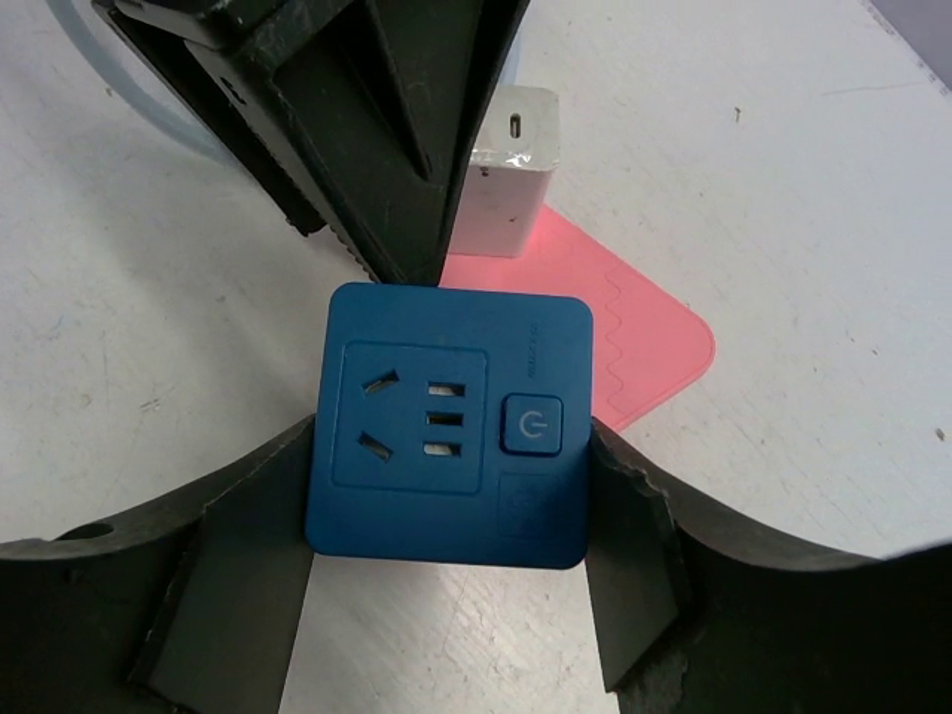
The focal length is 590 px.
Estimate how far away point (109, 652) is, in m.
0.062
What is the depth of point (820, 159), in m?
0.333
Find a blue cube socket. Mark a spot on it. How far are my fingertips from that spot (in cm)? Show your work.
Where the fingertips would meet: at (451, 430), depth ≈ 14.9 cm
Blue cube socket: at (454, 405), depth ≈ 12.3 cm
Forward = object depth − fingertip depth = 12.3 − 14.9 = -2.6 cm
Right of the fingertips ≈ 0.2 cm
Down from the fingertips ≈ -0.8 cm
Distance = √(forward² + right² + down²) = √((-2.6)² + 0.2² + (-0.8)²) = 2.7 cm
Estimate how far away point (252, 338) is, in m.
0.212
